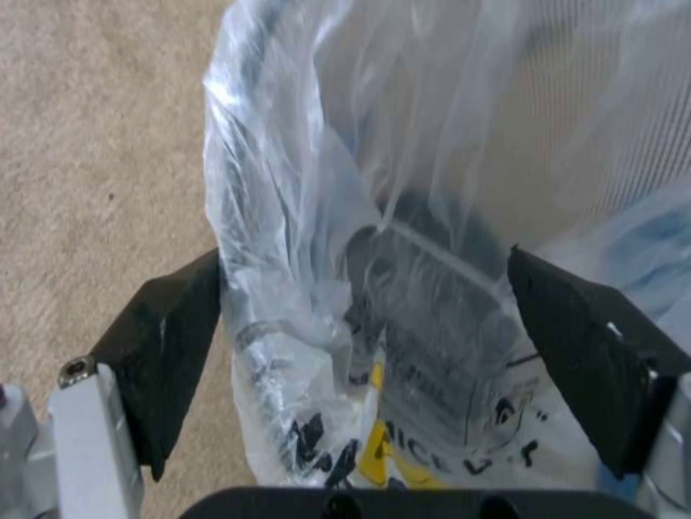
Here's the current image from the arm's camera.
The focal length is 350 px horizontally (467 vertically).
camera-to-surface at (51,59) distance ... 42 cm
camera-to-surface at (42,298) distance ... 37 cm
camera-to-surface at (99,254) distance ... 37 cm
